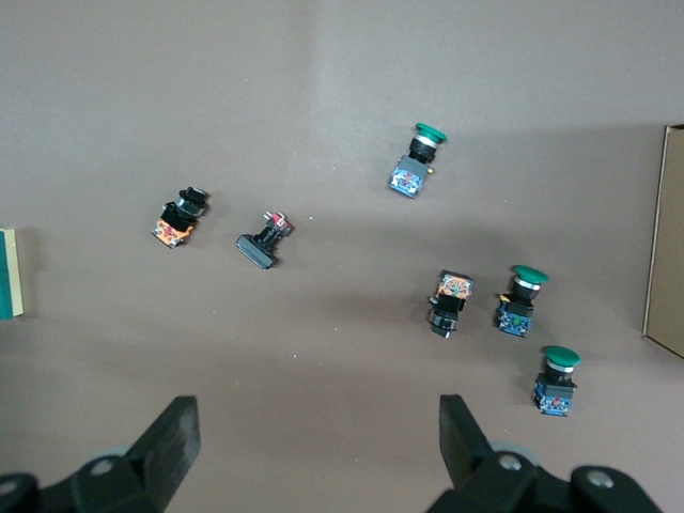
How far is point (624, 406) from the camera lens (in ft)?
1.681

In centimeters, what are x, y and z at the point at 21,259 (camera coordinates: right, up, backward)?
(-44.2, -0.1, -56.1)

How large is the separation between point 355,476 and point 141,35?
628 millimetres

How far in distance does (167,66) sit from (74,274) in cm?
30.2

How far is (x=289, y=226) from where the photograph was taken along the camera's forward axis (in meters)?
0.502

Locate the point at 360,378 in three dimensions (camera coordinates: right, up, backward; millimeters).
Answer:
(21, -158, -542)

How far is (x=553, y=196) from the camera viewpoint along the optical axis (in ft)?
1.555

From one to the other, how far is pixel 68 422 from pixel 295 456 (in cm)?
34.1

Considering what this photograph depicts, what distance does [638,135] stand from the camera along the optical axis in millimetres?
452

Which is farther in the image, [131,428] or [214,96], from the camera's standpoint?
[131,428]

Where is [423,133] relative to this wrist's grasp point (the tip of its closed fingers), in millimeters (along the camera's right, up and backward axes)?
(97, 197, -288)

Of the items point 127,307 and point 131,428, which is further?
point 131,428

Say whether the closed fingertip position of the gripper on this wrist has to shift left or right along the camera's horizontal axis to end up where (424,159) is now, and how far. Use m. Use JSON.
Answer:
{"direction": "right", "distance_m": 0.100}

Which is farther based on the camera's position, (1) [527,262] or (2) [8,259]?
(2) [8,259]

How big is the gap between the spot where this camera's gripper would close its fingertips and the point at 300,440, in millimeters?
452

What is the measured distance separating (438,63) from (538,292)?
28.3 cm

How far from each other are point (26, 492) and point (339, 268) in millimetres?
428

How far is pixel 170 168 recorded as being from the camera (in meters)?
0.515

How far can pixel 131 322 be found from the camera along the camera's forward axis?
1.843ft

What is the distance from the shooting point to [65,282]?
0.561 metres

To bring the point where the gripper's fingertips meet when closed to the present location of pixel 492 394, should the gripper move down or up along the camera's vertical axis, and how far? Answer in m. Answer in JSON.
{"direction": "down", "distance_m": 0.116}

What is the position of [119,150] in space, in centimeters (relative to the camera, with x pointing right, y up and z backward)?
(-28.4, 13.6, -51.7)

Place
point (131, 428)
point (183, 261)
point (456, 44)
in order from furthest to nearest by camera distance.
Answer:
point (131, 428) → point (183, 261) → point (456, 44)

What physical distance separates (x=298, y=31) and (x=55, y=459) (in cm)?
69.8

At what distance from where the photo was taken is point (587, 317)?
1.628ft

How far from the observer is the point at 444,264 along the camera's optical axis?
0.502 metres

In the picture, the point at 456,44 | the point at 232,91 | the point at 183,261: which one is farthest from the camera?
the point at 183,261
